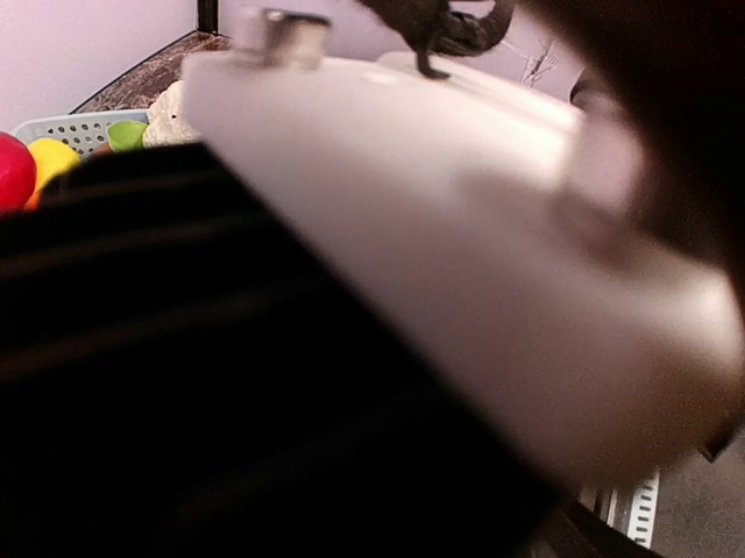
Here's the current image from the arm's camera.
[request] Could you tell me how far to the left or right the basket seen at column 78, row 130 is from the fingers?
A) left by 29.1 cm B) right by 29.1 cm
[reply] A
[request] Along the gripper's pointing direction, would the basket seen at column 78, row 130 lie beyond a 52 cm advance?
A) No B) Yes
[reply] A
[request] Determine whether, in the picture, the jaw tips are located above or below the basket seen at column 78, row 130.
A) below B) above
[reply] A
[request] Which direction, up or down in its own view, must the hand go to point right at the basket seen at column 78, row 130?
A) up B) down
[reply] A
